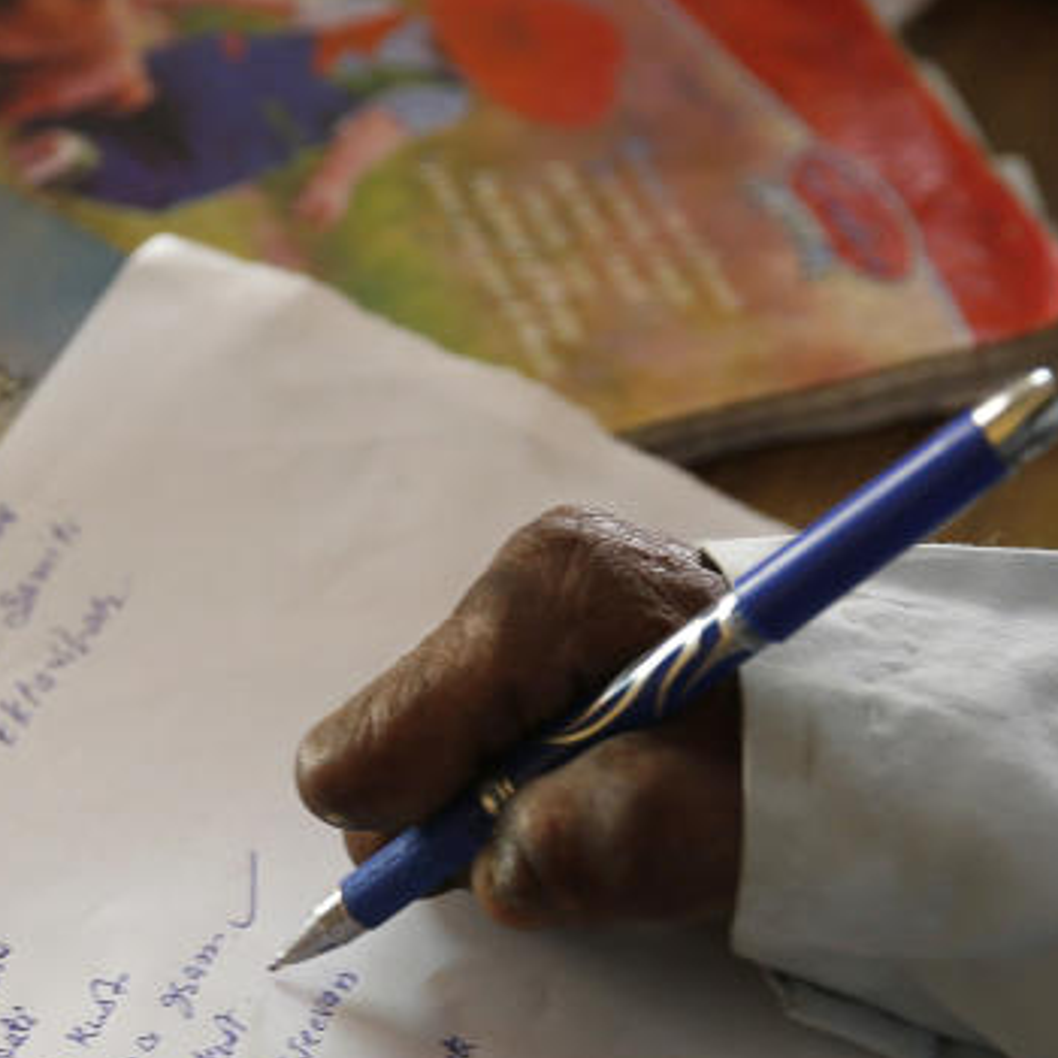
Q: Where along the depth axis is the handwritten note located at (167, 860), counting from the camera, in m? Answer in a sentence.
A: Relative to the camera, the handwritten note located at (167, 860) sits at a depth of 0.496m.
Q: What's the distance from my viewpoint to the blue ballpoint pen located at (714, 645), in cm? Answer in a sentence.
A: The distance between the lens and the blue ballpoint pen located at (714, 645) is 45.2cm.
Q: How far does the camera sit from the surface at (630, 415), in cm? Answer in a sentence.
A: Seen from the camera, the surface at (630, 415) lies at a depth of 55.4cm.
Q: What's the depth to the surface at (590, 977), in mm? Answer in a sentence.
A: In camera coordinates, the surface at (590, 977) has a depth of 482mm.
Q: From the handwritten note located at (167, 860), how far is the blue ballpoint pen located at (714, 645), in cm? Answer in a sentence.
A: From the handwritten note located at (167, 860) to the blue ballpoint pen located at (714, 645) it is 9.3cm.
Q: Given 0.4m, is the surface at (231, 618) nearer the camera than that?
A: No.
